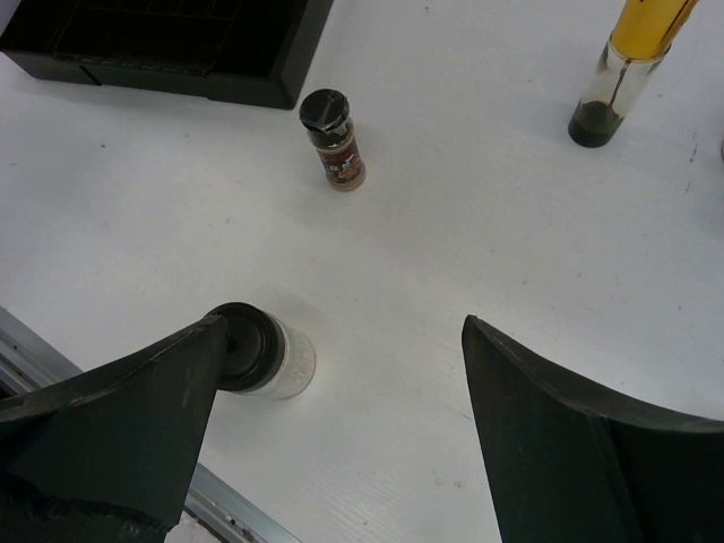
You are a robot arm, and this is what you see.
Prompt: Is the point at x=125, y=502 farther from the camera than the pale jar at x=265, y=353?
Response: no

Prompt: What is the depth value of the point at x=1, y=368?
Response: 44.9 centimeters

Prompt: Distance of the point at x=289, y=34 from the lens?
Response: 45.4 centimeters

